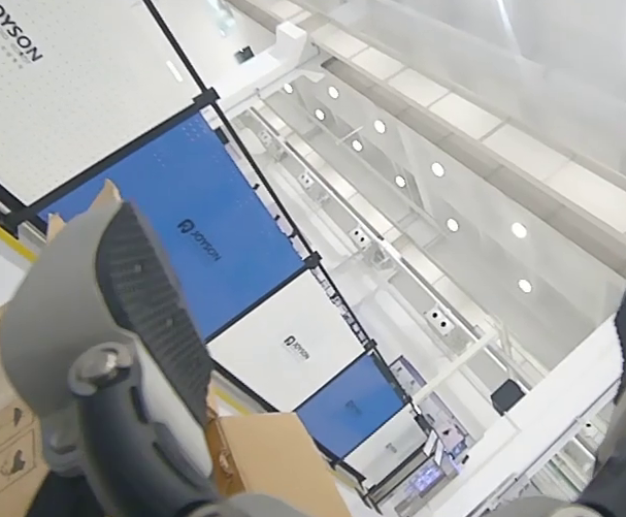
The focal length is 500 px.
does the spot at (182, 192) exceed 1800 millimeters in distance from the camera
Yep
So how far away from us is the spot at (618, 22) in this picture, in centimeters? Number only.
536.4
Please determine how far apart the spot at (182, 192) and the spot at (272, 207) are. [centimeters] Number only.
63.3
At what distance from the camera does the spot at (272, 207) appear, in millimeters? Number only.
3325
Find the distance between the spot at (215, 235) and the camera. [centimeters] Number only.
319.8
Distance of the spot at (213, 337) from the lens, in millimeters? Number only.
3744
